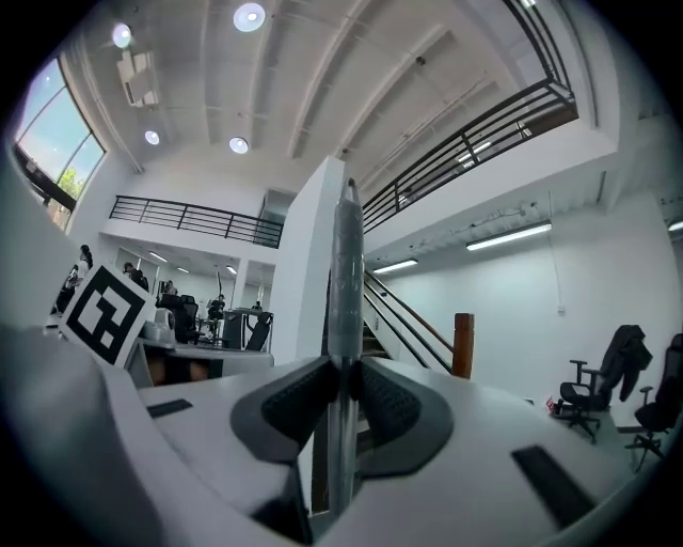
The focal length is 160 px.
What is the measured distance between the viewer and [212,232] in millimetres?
3664

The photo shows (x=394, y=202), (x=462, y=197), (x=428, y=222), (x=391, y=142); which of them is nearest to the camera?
(x=462, y=197)

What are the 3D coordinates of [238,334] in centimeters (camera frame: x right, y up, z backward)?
(-172.4, -89.7, -225.5)

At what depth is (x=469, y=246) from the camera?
1.921 meters

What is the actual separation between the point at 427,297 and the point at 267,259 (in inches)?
165.32

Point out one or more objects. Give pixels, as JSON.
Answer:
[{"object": "broom", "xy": [343, 266]}]

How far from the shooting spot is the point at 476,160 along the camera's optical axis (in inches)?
51.83

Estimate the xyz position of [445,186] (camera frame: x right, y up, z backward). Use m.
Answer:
(1.238, 1.149, -1.644)

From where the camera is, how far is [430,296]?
3.077 metres

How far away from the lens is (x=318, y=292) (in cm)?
60.4

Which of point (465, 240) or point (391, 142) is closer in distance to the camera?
point (465, 240)

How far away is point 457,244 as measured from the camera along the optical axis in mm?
2594

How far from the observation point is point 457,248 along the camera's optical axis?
2.642 metres

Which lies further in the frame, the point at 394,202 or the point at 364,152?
the point at 364,152

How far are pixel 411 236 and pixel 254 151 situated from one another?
19.991 ft

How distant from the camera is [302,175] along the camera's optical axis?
17.395 ft

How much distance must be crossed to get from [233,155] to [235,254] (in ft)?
11.959

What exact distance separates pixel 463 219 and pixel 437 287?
67.21 inches
